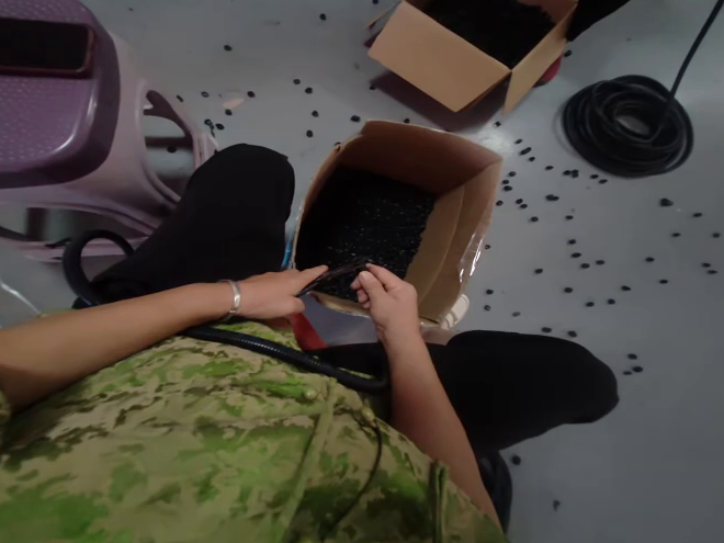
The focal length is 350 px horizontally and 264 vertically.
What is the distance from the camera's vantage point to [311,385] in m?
0.318

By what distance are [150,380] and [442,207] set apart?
693 mm

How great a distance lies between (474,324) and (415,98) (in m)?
0.846

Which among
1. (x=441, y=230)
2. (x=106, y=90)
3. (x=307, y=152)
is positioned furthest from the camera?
(x=307, y=152)

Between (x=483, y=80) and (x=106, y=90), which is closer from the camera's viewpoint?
(x=106, y=90)

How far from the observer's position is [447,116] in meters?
0.965

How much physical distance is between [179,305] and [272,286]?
9.1 centimetres

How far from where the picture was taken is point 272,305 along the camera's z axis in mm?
356

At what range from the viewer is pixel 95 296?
35.4cm

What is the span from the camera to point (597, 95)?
1.008 metres

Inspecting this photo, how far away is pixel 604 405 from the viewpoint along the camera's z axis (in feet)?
1.502

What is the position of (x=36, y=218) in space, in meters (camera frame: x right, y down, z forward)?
(-0.730, -0.157, 0.742)

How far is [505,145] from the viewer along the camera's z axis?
1.015m

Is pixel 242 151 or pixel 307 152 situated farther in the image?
pixel 307 152

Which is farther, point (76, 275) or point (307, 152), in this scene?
point (307, 152)

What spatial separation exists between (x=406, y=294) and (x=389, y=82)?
883mm

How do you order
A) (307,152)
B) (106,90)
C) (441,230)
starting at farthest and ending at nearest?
(307,152)
(441,230)
(106,90)

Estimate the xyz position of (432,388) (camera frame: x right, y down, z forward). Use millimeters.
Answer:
(73, 159, 395)

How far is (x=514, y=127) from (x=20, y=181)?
1.160m

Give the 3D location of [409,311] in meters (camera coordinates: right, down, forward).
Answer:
(0.054, 0.059, 0.420)

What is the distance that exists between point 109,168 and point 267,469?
0.425 m

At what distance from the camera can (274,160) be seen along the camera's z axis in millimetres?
459

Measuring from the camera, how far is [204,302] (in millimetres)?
320
